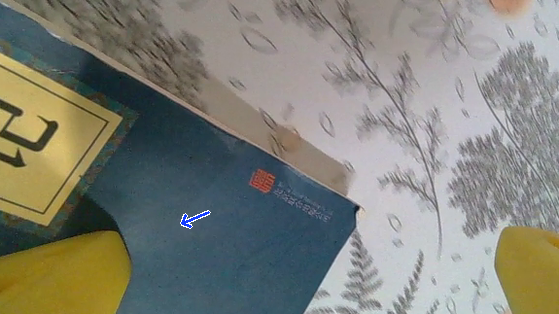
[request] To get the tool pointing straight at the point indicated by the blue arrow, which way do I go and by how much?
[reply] Slide 0.033 m left and 0.001 m up.
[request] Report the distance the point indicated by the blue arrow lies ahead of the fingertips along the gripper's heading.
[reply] That'd be 0.006 m.
